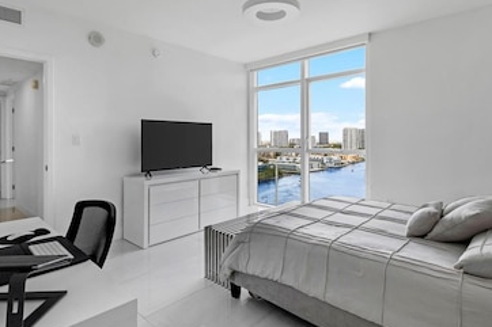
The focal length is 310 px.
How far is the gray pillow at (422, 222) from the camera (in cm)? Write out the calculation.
Edge pixels: (442, 202), (407, 236)
Physical span ≈ 29.8 cm
Span in the image = √((442 − 407)² + (236 − 202)²) = 49 px
Depth = focal length × physical span / span in the image = 310 × 29.8 / 49 = 188.5 cm
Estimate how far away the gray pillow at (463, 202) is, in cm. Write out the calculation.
Edge pixels: (443, 215), (485, 196)
Physical span ≈ 30.2 cm
Span in the image = √((485 − 443)² + (215 − 196)²) = 46 px
Depth = focal length × physical span / span in the image = 310 × 30.2 / 46 = 203.5 cm
